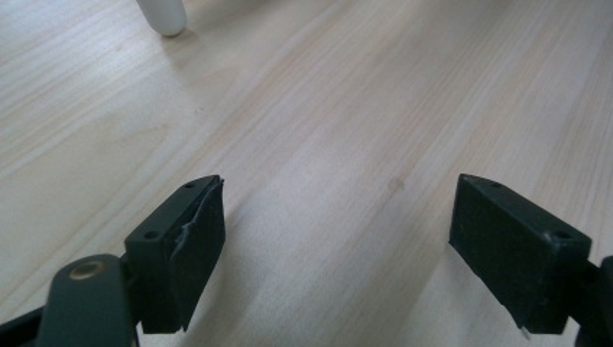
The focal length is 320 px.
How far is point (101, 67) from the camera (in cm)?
14.2
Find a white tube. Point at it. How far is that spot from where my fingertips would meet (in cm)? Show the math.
Where the fingertips would meet: pixel (333, 194), depth ≈ 11.4 cm
White tube: pixel (166, 25), depth ≈ 14.2 cm
Forward = object depth − fingertip depth = 14.2 − 11.4 = 2.8 cm
Right of the fingertips ≈ -7.3 cm
Down from the fingertips ≈ -7.5 cm
Total distance = √(forward² + right² + down²) = √(2.8² + (-7.3)² + (-7.5)²) = 10.8 cm
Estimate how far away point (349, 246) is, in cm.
11.1
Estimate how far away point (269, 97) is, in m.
0.138
